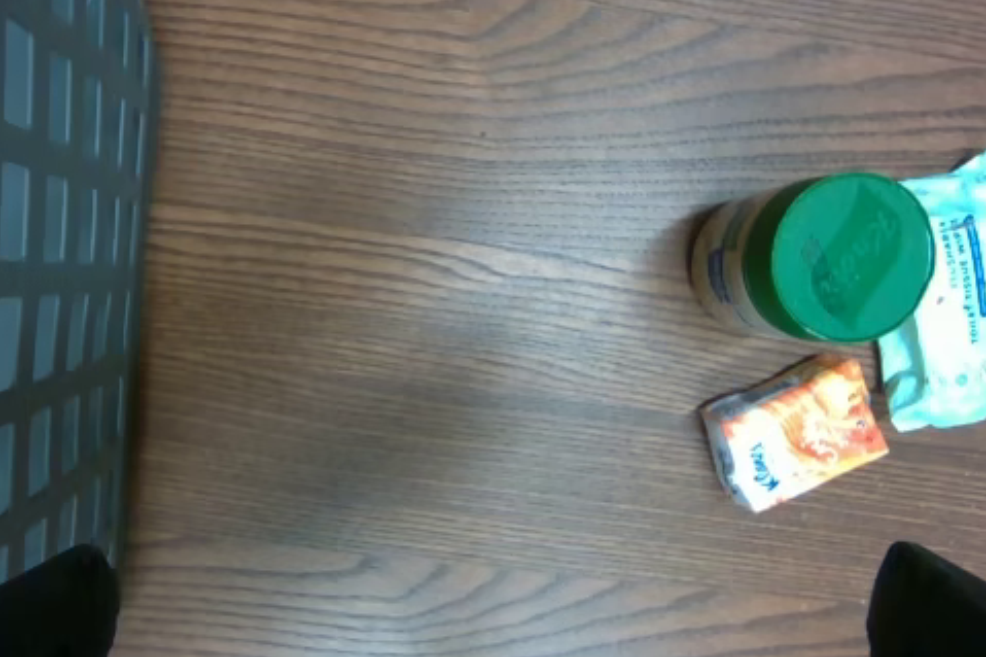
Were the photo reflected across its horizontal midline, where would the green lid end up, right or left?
right
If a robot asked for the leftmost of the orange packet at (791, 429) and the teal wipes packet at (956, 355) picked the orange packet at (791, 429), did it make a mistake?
no
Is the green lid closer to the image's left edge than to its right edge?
no
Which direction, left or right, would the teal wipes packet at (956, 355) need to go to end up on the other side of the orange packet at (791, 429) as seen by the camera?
left
